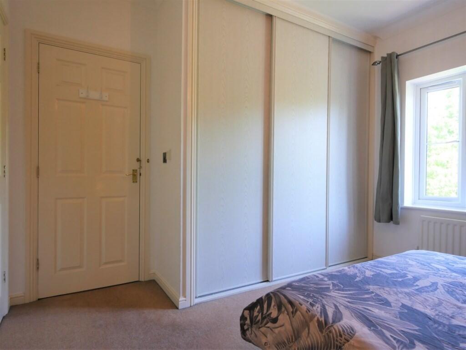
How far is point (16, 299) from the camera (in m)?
2.04
